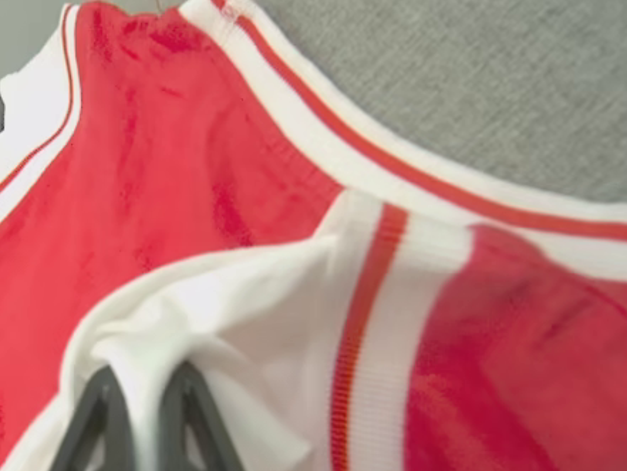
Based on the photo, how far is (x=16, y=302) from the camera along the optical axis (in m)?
0.240

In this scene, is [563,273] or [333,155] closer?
[563,273]

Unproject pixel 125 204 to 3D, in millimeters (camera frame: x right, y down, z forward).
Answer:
(-59, -11, 222)

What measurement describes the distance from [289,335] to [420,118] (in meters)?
0.080

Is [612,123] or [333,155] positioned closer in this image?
[612,123]

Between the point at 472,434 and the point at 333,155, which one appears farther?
the point at 333,155

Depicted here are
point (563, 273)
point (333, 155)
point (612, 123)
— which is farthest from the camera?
point (333, 155)

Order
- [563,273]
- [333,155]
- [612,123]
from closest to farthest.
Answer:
[563,273] < [612,123] < [333,155]

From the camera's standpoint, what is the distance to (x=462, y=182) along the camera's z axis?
0.168 metres

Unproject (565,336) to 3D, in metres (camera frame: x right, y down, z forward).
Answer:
(0.039, 0.017, 0.126)

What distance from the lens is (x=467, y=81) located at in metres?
0.180

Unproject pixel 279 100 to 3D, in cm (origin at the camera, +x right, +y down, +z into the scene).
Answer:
(-1.0, -3.7, 20.6)

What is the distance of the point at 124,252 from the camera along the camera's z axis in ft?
0.700

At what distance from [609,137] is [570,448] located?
6.3 centimetres

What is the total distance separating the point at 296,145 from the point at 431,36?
41mm

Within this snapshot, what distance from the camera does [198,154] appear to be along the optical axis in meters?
0.208

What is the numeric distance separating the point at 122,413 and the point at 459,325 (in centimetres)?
6.5

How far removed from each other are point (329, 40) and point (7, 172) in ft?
0.476

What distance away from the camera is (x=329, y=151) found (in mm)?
190

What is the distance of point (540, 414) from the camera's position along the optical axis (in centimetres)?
12.6

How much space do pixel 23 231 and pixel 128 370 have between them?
0.610ft

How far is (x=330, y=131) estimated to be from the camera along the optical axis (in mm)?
194

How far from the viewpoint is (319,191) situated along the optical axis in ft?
0.608
